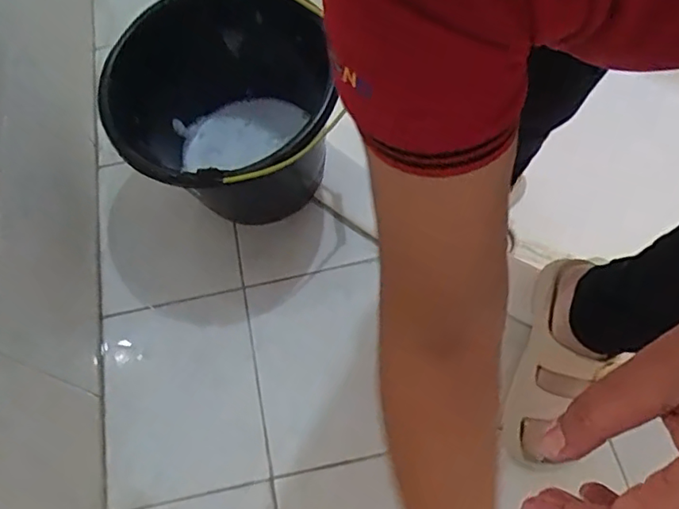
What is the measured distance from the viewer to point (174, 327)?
0.760m

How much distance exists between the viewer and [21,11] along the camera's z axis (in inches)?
30.46

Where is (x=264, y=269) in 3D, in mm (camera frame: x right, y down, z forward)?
(-106, 22, 797)

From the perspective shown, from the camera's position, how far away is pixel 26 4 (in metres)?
0.798

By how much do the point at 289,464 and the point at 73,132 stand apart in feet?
1.893

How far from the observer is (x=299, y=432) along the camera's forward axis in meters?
0.714

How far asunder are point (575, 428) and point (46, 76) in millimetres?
851

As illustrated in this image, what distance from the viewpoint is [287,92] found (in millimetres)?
786

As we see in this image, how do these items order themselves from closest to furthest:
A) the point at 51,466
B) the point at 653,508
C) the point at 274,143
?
the point at 653,508 < the point at 51,466 < the point at 274,143

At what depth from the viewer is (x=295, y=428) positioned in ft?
2.349

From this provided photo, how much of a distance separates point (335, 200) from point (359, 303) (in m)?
0.158

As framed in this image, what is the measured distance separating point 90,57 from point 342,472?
79.9 cm

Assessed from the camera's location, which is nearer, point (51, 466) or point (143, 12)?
point (51, 466)

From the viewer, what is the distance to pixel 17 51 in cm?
75.0

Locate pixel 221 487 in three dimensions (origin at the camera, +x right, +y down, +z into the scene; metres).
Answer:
(-0.141, 0.278, 0.682)

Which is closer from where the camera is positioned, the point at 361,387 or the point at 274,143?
the point at 361,387

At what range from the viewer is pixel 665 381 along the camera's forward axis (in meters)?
0.219

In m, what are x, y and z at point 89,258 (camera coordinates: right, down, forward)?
(-0.362, 0.006, 0.812)

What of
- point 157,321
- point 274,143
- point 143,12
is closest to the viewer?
point 143,12

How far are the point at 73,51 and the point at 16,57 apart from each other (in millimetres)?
178

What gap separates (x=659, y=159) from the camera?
2.227 ft

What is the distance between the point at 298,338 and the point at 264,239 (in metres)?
0.155

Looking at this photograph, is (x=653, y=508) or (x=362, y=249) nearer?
(x=653, y=508)
